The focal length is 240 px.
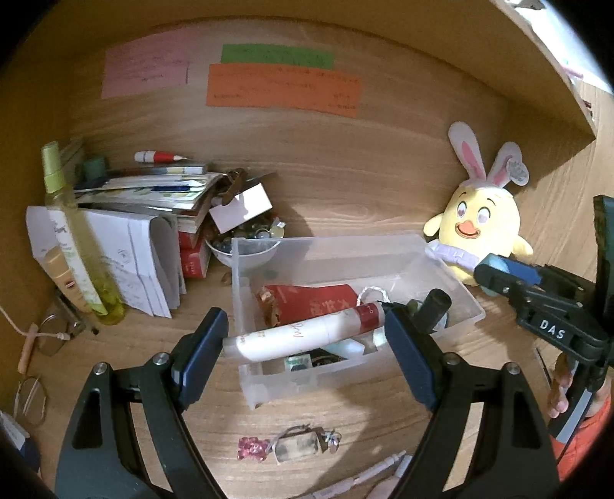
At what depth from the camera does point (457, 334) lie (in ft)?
0.689

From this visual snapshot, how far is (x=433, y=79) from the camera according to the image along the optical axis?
25.9 cm

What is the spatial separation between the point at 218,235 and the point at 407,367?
10.39 inches

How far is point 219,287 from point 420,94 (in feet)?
1.347

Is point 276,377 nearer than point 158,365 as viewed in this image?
No

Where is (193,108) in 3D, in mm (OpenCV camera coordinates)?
(-152, -188, 250)

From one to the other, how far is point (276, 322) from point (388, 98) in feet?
1.095

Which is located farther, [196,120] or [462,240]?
[462,240]

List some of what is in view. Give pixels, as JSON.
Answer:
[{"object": "red band", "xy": [369, 316]}]

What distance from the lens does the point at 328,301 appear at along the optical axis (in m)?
0.284

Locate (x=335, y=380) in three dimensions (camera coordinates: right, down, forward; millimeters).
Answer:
(25, 115, 180)

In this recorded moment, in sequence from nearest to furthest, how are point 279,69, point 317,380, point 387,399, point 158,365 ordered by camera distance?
point 158,365
point 317,380
point 387,399
point 279,69

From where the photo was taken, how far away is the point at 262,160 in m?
0.315

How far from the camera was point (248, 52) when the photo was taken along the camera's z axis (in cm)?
21.8

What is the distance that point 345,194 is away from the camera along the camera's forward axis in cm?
36.8

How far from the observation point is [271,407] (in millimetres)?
182

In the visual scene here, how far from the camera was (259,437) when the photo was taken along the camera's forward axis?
0.509 ft

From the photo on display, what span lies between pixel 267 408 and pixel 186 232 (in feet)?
0.669
